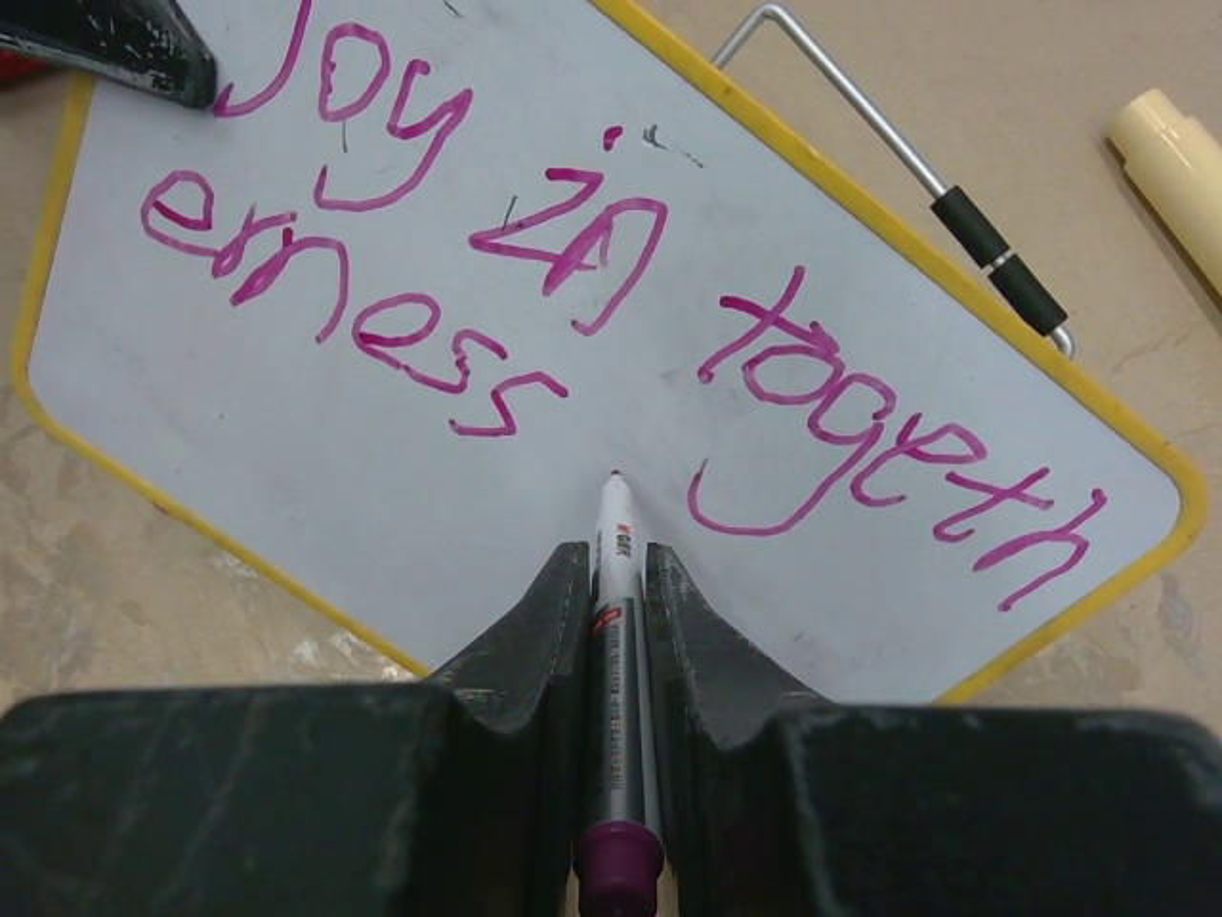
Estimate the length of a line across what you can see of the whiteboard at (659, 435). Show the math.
Actual size ≈ 26.3 cm
Edge pixels: (190, 113), (997, 667)
Size in the image = sqrt((997 - 190)^2 + (667 - 113)^2) = 979 px
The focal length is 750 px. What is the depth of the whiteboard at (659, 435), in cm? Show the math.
Distance from the camera = focal length * actual size / size in the image = 750 * 26.3 / 979 = 20.1 cm
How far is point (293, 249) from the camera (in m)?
0.199
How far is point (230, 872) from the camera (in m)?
0.029
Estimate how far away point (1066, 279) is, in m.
0.338
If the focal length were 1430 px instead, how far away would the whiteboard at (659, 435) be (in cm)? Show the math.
Distance from the camera = focal length * actual size / size in the image = 1430 * 26.3 / 979 = 38.4 cm
